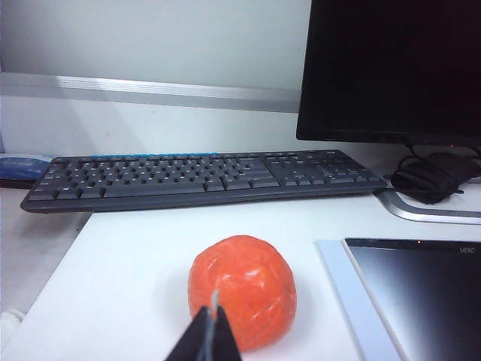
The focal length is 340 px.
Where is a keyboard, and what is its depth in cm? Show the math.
Location: (203, 176)
Endpoints: (33, 186), (378, 176)
Size in the image = √((378 - 33)² + (186 - 176)²) = 345 px
True size ≈ 44.0 cm
Distance = focal length · true size / size in the image = 340 · 44.0 / 345 = 43.4 cm
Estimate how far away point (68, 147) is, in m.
0.58
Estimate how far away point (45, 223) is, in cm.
36.7
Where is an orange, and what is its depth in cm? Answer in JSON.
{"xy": [243, 289], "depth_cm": 21.2}
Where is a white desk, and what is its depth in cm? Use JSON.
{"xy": [150, 241], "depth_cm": 34.9}
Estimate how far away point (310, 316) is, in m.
0.27
